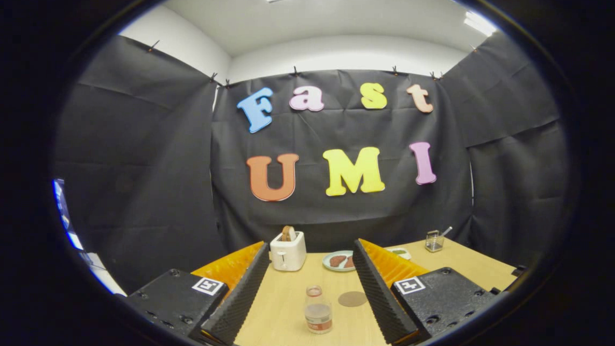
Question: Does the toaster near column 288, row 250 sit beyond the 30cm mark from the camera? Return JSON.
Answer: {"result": true}

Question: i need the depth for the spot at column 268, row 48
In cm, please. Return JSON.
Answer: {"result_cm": 147.1}

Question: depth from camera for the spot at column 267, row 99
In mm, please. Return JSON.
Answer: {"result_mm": 1105}

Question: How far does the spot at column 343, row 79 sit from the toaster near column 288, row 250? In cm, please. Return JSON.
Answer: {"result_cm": 127.1}

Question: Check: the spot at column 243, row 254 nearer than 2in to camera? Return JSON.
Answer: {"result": false}

